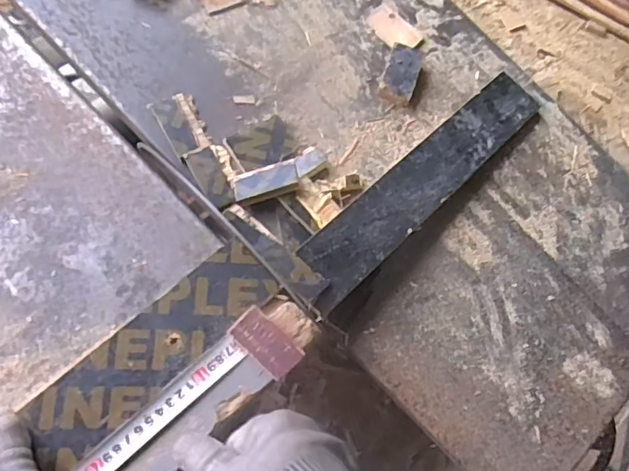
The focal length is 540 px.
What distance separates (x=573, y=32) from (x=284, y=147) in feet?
4.347

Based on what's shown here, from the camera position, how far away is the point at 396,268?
0.559m

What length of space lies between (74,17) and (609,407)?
692mm

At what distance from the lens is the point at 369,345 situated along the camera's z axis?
1.766ft

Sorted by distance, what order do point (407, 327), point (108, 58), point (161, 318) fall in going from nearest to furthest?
1. point (161, 318)
2. point (407, 327)
3. point (108, 58)

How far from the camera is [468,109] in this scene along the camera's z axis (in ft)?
1.949

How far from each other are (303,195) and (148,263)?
0.531 feet

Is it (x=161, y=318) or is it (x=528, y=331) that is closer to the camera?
(x=161, y=318)

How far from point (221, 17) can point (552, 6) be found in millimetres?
1274

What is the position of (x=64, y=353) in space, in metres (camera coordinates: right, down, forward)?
(-0.220, 0.107, 0.530)

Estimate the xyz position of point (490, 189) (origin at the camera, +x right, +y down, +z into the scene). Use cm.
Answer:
(20.0, -5.3, 59.1)

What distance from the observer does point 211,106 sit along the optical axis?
596 millimetres

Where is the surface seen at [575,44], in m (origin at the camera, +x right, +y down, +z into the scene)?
(0.767, -0.563, 1.513)

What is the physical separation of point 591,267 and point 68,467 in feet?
1.751

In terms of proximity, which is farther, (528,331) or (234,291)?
(528,331)

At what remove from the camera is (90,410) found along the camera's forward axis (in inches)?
18.51

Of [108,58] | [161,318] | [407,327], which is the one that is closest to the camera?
[161,318]

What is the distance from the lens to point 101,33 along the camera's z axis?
0.614m

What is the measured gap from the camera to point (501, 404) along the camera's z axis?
526mm

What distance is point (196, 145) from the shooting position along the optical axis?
0.577 meters

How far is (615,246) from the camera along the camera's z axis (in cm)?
57.6

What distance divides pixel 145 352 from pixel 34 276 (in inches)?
5.69

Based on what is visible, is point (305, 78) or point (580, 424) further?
point (305, 78)
